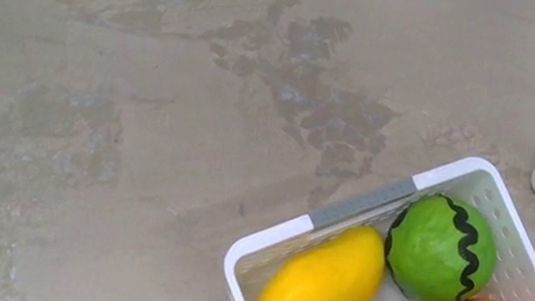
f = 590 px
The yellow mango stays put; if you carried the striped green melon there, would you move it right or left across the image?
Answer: left
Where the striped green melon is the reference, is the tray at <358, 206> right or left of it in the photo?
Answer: left
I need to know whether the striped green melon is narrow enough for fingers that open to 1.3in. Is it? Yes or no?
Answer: no
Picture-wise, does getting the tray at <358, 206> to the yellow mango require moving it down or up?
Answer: down
